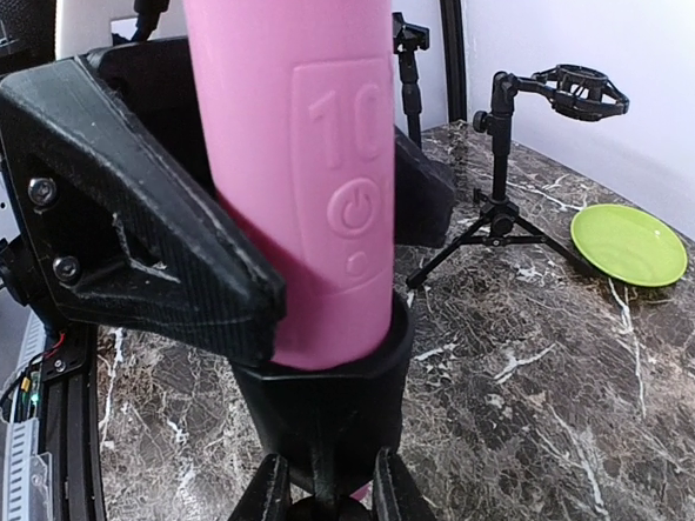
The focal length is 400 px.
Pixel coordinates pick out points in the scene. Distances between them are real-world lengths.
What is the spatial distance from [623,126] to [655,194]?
0.107m

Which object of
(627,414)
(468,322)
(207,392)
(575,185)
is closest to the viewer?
(627,414)

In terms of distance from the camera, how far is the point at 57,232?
0.250ft

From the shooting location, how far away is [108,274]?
82mm

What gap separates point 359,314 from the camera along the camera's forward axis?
0.073m

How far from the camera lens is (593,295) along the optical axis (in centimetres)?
36.0

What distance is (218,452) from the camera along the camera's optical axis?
0.946 feet

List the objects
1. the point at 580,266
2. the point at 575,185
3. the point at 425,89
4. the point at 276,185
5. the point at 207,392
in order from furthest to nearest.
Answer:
the point at 425,89
the point at 575,185
the point at 580,266
the point at 207,392
the point at 276,185

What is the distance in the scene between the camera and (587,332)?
32.8cm

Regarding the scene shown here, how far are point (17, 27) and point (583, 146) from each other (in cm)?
68.1

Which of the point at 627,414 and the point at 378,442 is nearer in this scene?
the point at 378,442

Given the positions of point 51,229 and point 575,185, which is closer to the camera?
point 51,229

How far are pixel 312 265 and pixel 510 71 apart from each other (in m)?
0.717

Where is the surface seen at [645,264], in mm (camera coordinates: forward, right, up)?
(372, 337, -3)

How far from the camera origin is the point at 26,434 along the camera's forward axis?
0.981 ft

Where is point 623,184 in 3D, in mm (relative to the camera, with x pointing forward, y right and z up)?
(504, 417, 116)

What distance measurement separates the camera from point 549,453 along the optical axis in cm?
25.0

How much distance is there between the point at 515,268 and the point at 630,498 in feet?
0.849

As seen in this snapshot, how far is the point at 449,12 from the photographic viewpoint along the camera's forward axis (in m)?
0.656

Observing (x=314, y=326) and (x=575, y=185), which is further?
(x=575, y=185)

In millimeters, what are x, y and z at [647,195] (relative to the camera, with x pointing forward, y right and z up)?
(471, 437, 95)

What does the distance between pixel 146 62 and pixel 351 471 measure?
0.114 metres

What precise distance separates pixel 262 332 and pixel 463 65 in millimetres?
814
